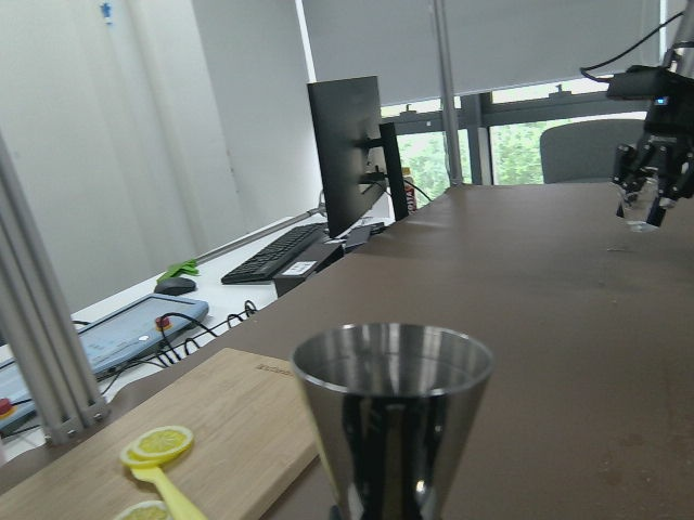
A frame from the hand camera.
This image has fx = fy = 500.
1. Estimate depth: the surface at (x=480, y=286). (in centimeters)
84.0 cm.
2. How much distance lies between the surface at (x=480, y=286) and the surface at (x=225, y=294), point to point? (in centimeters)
66.8 cm.
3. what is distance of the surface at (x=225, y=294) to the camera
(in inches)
49.2 in.
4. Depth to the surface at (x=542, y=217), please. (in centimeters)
116.1 cm.
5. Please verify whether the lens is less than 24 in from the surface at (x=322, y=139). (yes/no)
No.
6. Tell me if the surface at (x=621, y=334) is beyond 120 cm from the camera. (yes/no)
No.
